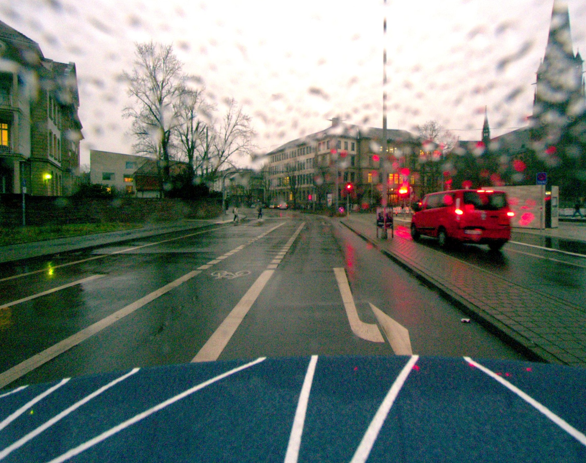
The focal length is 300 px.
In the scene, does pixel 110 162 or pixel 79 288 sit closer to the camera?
pixel 79 288

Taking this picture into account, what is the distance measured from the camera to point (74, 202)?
81.8ft

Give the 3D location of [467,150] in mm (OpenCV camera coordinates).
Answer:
(42120, -19195, 66617)

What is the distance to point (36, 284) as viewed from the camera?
7522 millimetres

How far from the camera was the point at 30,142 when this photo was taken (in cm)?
3238

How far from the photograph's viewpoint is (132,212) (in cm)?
2828

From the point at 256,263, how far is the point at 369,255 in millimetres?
3526

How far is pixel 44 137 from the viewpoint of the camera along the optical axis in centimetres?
3281

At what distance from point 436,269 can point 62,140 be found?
169ft

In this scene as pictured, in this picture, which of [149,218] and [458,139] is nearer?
[149,218]

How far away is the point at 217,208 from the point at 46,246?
1101 inches

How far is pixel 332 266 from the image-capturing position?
319 inches

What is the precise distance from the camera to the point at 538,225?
1736 cm

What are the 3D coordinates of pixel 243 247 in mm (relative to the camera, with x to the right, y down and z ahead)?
(-1921, 614, 12445)

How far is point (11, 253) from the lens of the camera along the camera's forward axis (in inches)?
451

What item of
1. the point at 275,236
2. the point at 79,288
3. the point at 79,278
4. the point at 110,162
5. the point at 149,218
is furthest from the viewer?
the point at 110,162

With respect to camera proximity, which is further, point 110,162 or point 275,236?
point 110,162

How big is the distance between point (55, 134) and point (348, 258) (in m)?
43.5

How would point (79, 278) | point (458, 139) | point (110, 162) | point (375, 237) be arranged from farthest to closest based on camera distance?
point (110, 162)
point (458, 139)
point (375, 237)
point (79, 278)

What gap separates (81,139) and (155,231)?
60054 millimetres

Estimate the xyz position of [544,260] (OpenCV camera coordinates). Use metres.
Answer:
(15.48, 1.78, 17.23)

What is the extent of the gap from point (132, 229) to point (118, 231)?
164 cm

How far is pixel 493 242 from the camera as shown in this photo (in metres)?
8.23
